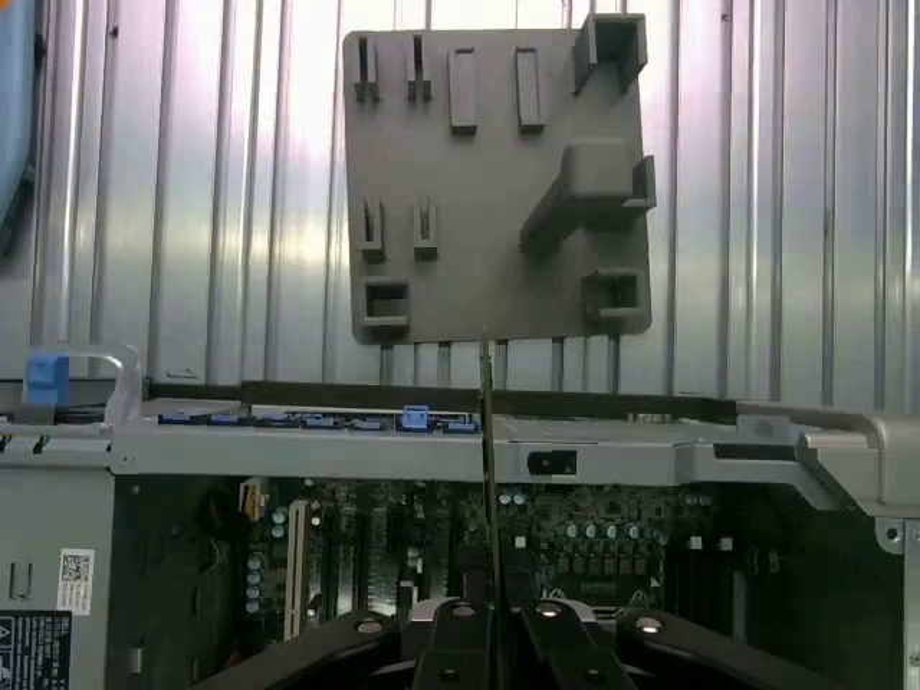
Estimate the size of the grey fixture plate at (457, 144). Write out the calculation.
Actual span: about 21.5 cm
Opposite edges: (494, 31), (506, 338)
Apparent span = sqrt((506 - 494)^2 + (338 - 31)^2) = 307 px
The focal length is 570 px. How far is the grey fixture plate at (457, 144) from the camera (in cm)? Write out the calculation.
Depth = focal length * actual span / apparent span = 570 * 21.5 / 307 = 39.9 cm
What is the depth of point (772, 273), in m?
0.408
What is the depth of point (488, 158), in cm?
39.2
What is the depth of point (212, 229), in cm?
39.0
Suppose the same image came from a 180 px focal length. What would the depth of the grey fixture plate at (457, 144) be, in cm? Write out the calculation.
Depth = focal length * actual span / apparent span = 180 * 21.5 / 307 = 12.6 cm
